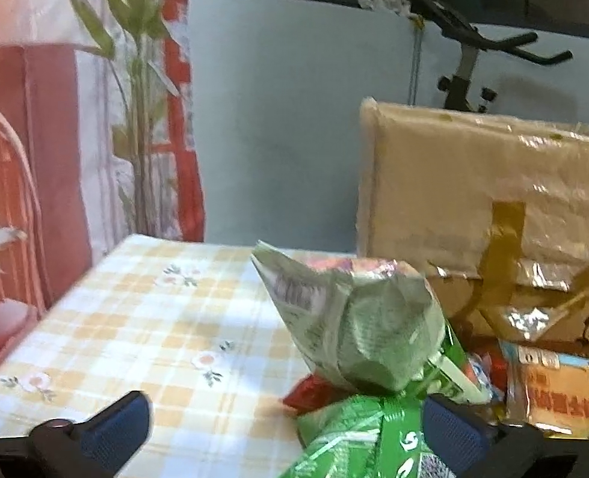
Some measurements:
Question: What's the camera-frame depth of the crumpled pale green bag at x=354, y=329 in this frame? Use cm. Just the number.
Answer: 25.6

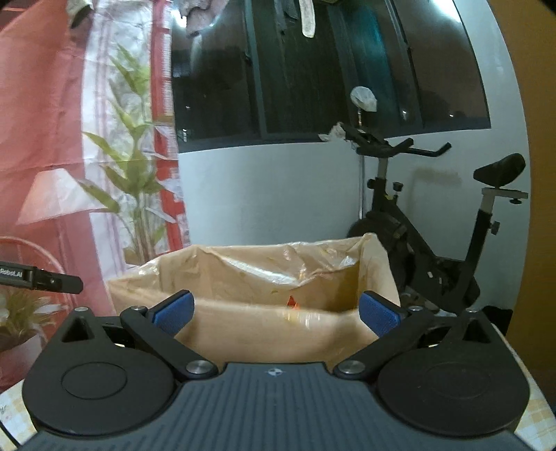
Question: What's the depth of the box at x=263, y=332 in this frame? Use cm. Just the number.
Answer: 17.6

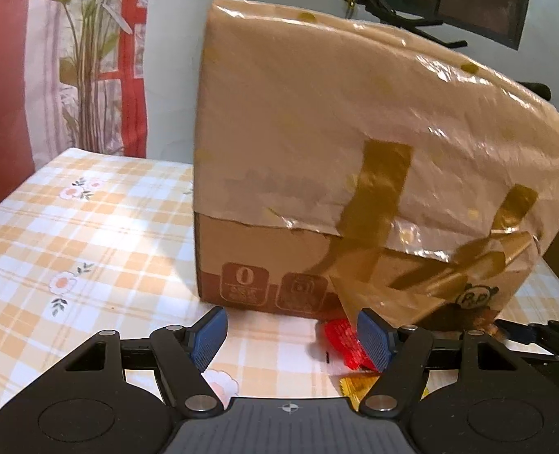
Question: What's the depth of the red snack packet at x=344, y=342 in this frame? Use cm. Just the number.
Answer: 21.9

